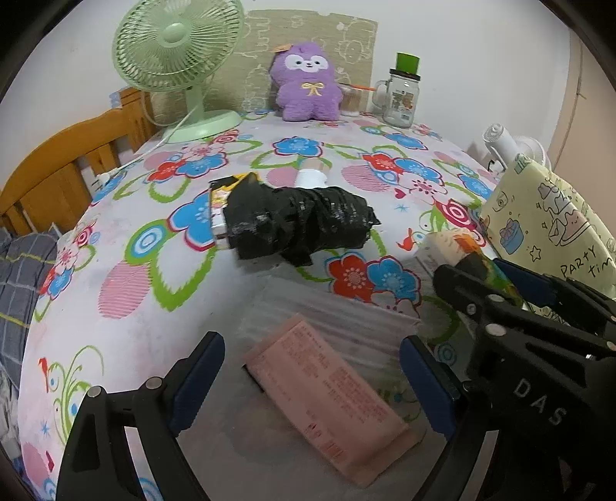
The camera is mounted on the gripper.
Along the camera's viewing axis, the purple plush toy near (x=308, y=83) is 36.2 cm out.
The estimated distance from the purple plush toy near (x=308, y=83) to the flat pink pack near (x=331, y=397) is 50.1 cm.
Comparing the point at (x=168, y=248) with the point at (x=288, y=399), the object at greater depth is the point at (x=168, y=248).
